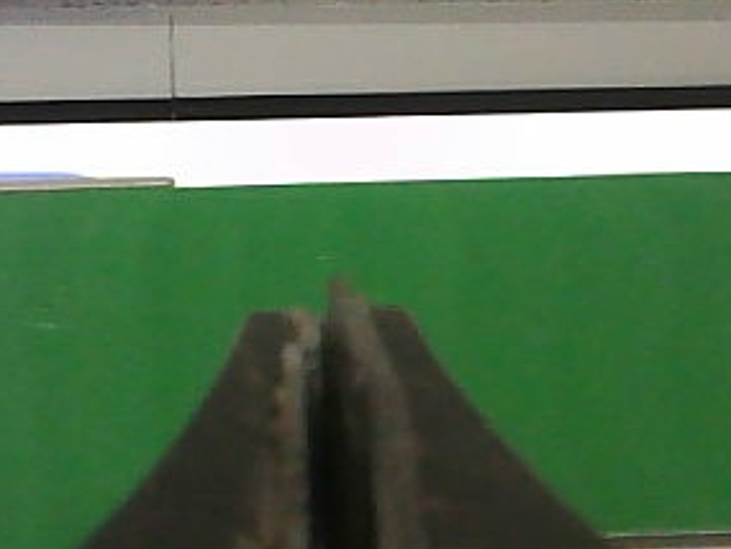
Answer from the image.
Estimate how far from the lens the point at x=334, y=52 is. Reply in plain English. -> The distance from the camera to the point at x=334, y=52 is 57 cm.
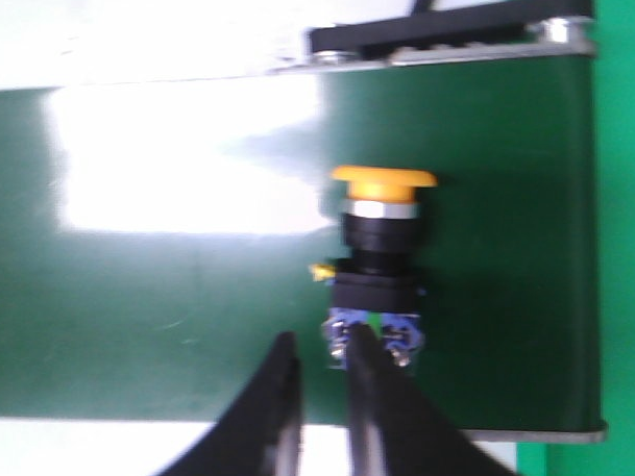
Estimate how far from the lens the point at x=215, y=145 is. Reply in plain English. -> The distance from the camera to the point at x=215, y=145 is 22 cm.
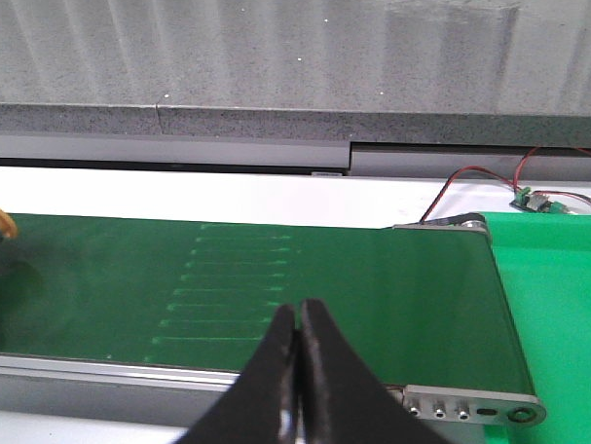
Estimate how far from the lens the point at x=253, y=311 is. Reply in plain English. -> The distance from the camera to the point at x=253, y=311 is 35 cm.
